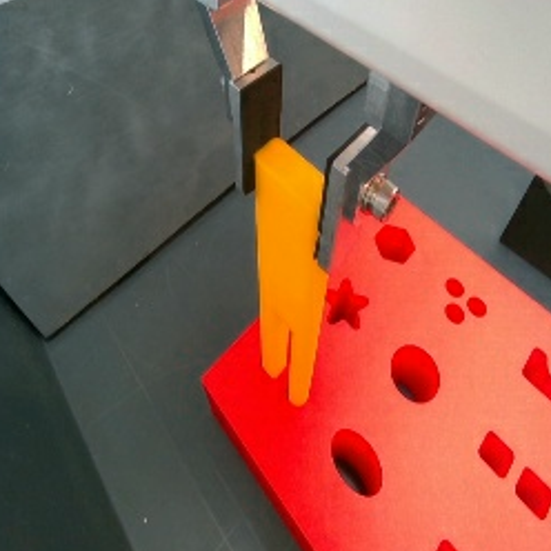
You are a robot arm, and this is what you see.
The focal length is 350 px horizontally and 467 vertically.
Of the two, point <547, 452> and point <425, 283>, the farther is point <425, 283>.
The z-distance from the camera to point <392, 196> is 10.8cm.
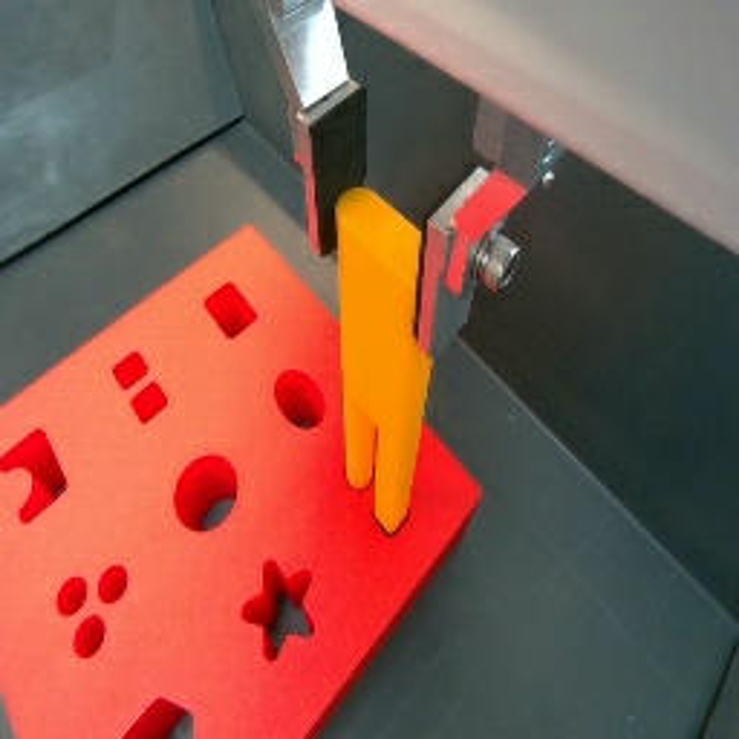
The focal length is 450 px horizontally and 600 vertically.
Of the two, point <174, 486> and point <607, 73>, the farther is point <174, 486>.
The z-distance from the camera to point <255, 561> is 24.0cm.
